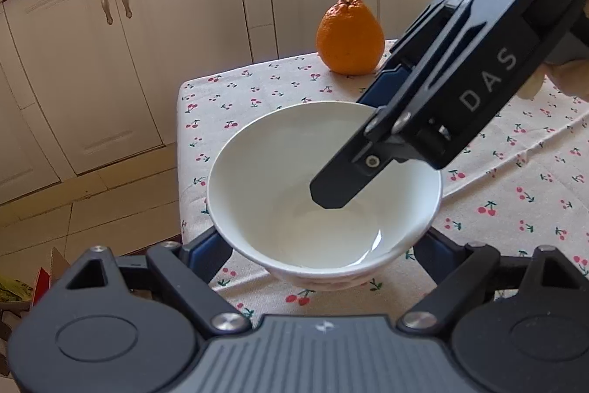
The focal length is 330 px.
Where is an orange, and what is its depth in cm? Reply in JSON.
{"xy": [350, 37], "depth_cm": 34.4}
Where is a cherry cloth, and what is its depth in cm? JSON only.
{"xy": [524, 196], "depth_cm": 22.6}
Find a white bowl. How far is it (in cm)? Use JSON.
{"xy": [284, 170], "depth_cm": 19.0}
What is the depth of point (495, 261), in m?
0.085
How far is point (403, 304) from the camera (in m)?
0.170
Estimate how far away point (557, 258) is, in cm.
7.6
